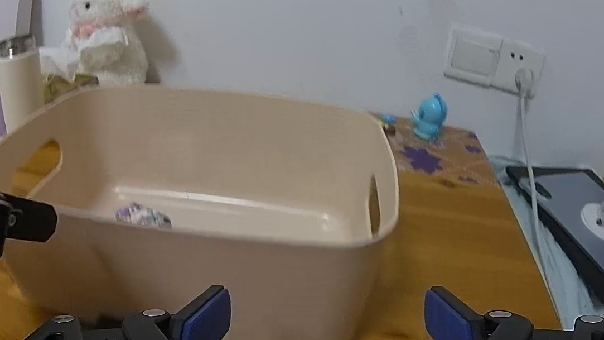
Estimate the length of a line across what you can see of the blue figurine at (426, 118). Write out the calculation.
Real span ≈ 7.2 cm
Edges: (419, 137), (437, 94)
Apparent span = √((437 − 419)² + (137 − 94)²) = 47 px
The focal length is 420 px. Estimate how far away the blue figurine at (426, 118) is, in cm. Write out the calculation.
Depth = focal length × real span / apparent span = 420 × 7.2 / 47 = 64.3 cm
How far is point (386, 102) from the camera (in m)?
0.683
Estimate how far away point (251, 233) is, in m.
0.375
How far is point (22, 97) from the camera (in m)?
0.411
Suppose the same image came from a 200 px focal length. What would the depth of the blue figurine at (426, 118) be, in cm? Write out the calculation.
Depth = focal length × real span / apparent span = 200 × 7.2 / 47 = 30.6 cm
